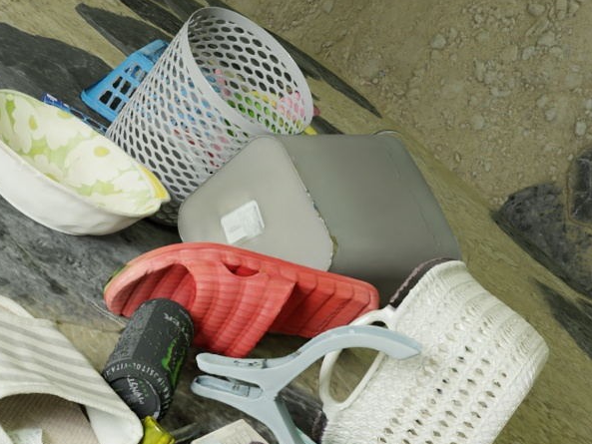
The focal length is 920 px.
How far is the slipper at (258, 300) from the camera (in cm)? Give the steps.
Opposite edges: (105, 290), (378, 305)
Real span across the line of sight ≈ 23.0 cm
Apparent span = √((378 − 105)² + (305 − 290)²) = 273 px
Depth = focal length × real span ÷ apparent span = 920 × 23.0 ÷ 273 = 77.5 cm
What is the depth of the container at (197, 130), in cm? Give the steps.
Opposite edges: (127, 154), (286, 49)
Real span across the line of sight ≈ 27.1 cm
Apparent span = √((286 − 127)² + (154 − 49)²) = 191 px
Depth = focal length × real span ÷ apparent span = 920 × 27.1 ÷ 191 = 130.5 cm
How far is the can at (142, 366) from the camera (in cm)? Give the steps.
Opposite edges: (178, 303), (129, 407)
Real span across the line of sight ≈ 8.4 cm
Apparent span = √((178 − 129)² + (407 − 303)²) = 115 px
Depth = focal length × real span ÷ apparent span = 920 × 8.4 ÷ 115 = 67.2 cm
